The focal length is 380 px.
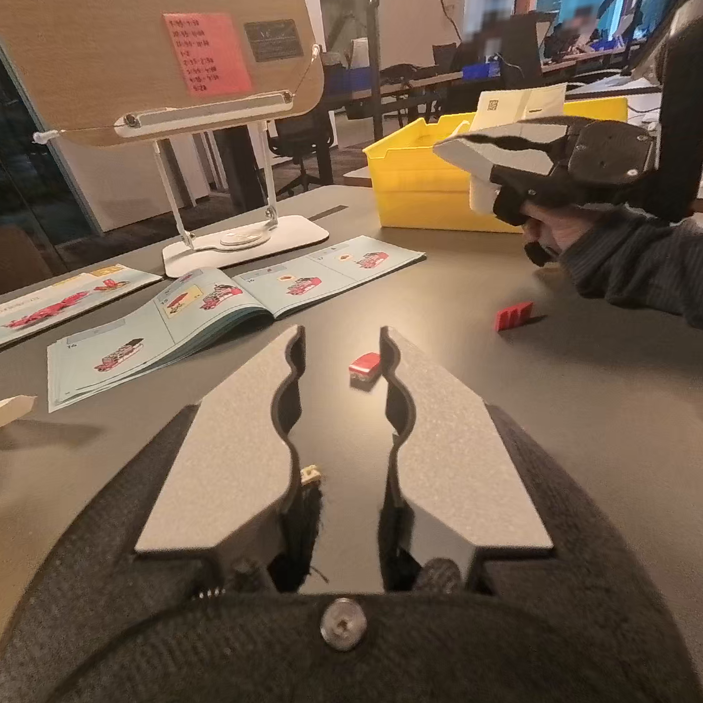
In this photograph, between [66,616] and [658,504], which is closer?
[66,616]

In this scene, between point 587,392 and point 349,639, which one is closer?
point 349,639

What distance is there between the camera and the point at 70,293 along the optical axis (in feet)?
1.519

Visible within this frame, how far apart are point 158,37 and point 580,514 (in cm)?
57.5

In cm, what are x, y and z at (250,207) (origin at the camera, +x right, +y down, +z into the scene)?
(-81.3, -113.5, 303.5)

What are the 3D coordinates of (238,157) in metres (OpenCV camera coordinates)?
(-0.847, -1.431, 2.854)

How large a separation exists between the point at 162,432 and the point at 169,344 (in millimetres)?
270

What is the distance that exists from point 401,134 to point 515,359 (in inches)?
17.35

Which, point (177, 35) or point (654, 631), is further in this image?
point (177, 35)

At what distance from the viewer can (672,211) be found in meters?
0.277

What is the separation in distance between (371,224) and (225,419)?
0.529 m

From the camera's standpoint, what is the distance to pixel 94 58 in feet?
1.307

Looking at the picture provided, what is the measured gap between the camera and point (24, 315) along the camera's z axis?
42.4cm

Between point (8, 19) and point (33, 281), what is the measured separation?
2.537m

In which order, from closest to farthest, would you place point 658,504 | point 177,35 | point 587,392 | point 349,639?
point 349,639 < point 658,504 < point 587,392 < point 177,35

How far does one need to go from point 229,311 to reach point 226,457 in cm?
27.4

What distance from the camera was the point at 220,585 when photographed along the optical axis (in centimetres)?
6.3

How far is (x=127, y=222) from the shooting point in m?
3.651

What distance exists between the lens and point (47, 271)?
236.1cm

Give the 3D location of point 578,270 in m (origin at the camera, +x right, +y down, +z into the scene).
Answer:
(0.183, -0.065, 0.308)

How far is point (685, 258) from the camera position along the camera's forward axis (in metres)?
0.270

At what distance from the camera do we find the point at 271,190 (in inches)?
22.89

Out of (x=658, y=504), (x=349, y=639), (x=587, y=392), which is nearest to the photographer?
(x=349, y=639)
